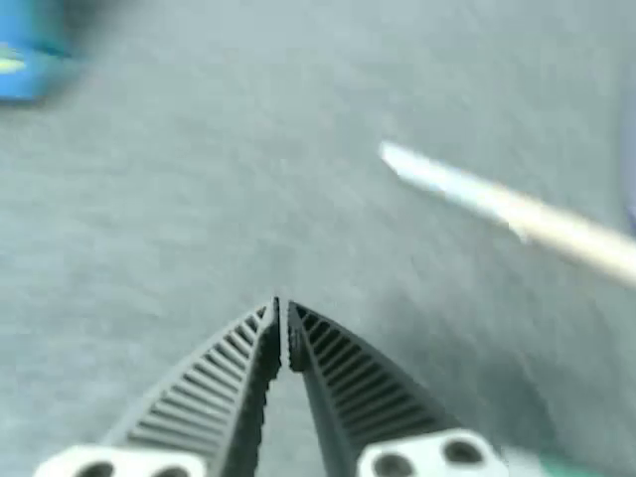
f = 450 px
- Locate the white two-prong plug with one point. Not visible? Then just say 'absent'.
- absent
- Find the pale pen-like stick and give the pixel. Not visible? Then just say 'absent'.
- (497, 204)
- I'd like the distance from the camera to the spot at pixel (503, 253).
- 220 mm
